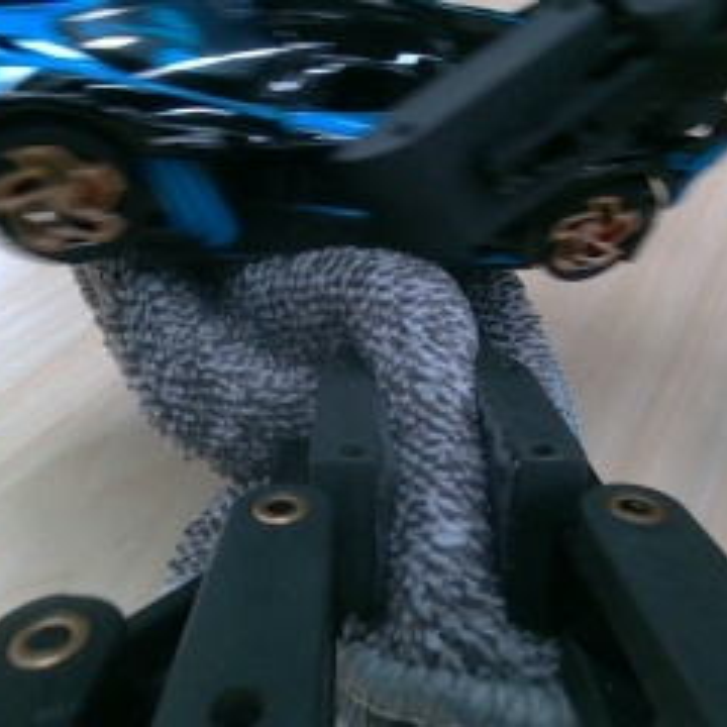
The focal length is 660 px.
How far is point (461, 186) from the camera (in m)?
0.093
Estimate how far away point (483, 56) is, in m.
0.089
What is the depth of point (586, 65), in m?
0.087
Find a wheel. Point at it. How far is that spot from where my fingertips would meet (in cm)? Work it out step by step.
Where the fingertips would meet: at (413, 407), depth ≈ 11.4 cm
Wheel: at (62, 192), depth ≈ 8.8 cm
Forward = object depth - fingertip depth = 8.8 - 11.4 = -2.6 cm
Right of the fingertips ≈ -4.9 cm
Down from the fingertips ≈ -3.1 cm
Total distance = √(forward² + right² + down²) = √((-2.6)² + (-4.9)² + (-3.1)²) = 6.4 cm
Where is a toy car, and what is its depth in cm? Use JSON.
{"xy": [137, 125], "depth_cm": 8.5}
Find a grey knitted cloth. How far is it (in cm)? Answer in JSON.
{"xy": [225, 334], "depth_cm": 10.6}
